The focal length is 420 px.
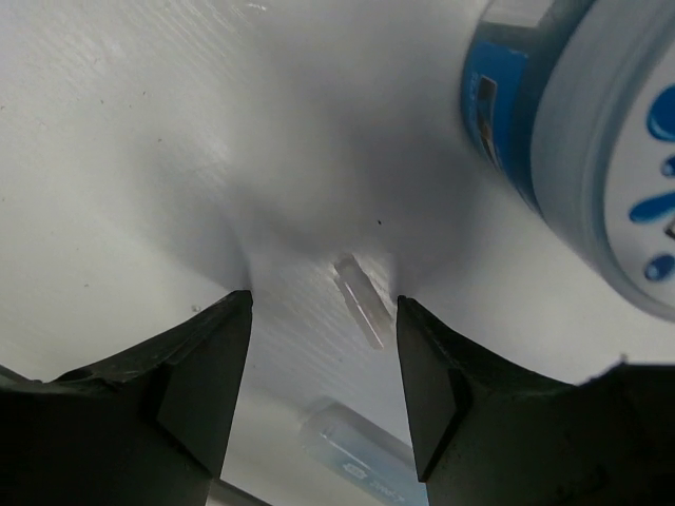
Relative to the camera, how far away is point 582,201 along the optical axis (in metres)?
0.062

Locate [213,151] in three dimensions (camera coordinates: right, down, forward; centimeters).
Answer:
(-3.8, -3.2, 12.5)

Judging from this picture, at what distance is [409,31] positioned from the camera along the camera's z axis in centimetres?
10.9

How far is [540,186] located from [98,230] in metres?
0.134

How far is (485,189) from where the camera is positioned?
0.132m

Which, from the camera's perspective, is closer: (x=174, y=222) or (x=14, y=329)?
(x=174, y=222)

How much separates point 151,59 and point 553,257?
0.141 metres

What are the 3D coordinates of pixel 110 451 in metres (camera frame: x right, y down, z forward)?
(-0.034, 0.029, 0.061)

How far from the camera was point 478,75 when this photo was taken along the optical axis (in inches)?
3.95

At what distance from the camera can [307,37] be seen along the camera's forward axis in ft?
0.360

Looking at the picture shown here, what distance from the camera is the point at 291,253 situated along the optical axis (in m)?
0.144

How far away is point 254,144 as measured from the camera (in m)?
0.124

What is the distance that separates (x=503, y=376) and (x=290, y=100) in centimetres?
9.0

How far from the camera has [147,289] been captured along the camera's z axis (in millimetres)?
151

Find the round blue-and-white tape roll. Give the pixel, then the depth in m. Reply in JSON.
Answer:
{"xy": [590, 137], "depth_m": 0.057}

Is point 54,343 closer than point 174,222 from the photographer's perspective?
No

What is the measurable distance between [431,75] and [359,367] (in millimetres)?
113
